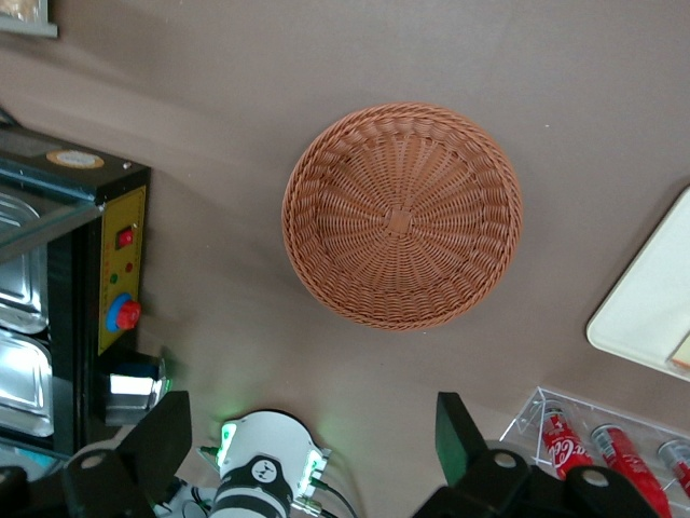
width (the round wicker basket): 11in
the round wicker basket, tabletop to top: 2in
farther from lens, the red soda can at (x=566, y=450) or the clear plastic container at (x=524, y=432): the clear plastic container
